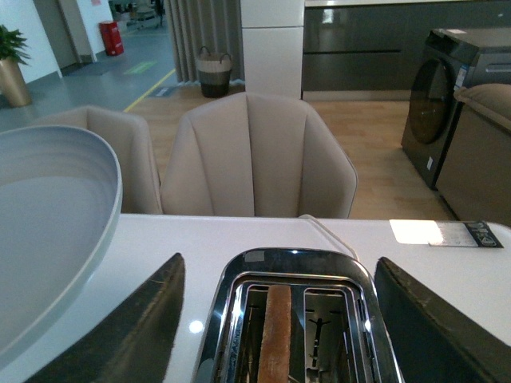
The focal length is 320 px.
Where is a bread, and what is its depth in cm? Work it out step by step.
Position in the image: (278, 334)
Edge pixels: (263, 333), (290, 335)
Size in pixels = √((290 - 263)² + (335 - 333)²) = 27 px
True size ≈ 1.8 cm
Depth = focal length · true size / size in pixels = 320 · 1.8 / 27 = 21.3 cm
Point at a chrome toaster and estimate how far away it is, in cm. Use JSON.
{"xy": [296, 266], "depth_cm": 30.9}
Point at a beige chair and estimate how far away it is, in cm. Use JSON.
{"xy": [255, 152], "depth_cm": 85.7}
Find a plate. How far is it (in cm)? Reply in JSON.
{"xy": [48, 230], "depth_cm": 20.9}
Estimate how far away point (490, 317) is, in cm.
48.0
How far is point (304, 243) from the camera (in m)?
0.624
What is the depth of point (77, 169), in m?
0.234
